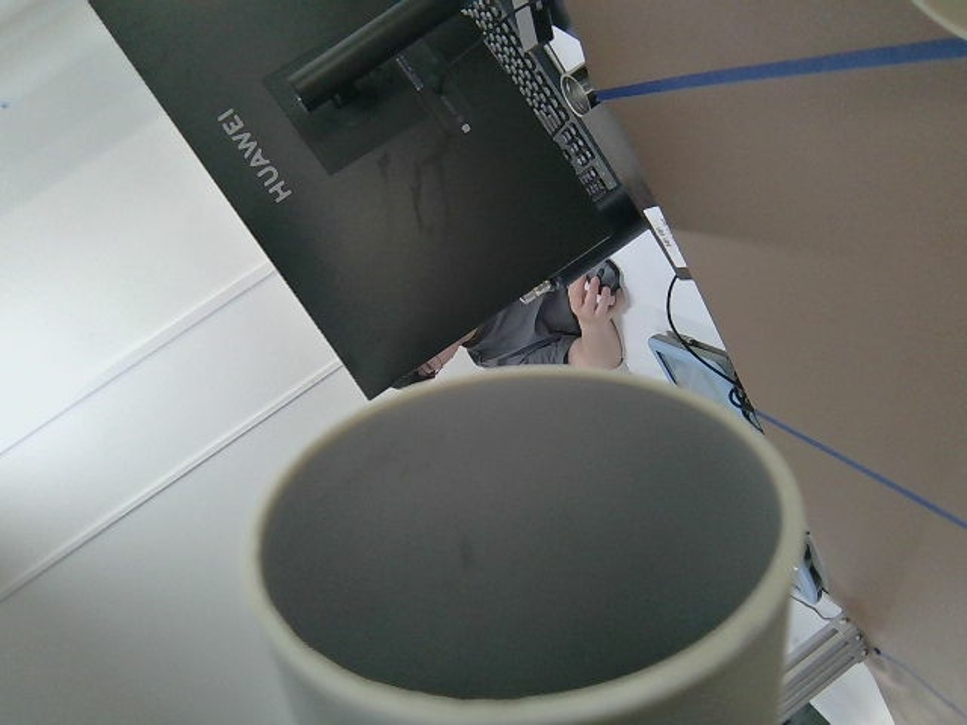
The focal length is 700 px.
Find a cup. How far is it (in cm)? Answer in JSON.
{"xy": [522, 544], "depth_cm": 14.9}
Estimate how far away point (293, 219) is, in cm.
69.8
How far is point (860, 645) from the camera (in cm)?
94.2
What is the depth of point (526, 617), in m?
0.153
